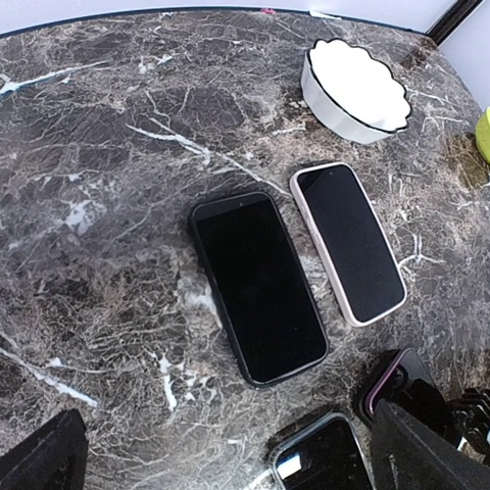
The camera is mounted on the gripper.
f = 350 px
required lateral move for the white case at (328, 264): Right.
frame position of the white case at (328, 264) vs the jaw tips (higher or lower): Higher.
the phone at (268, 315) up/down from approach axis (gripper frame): Down 3 inches.
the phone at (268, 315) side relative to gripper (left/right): Right.
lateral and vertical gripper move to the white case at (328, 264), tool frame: Right 3 inches, down 2 inches.
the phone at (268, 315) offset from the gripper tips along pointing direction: 6 inches.
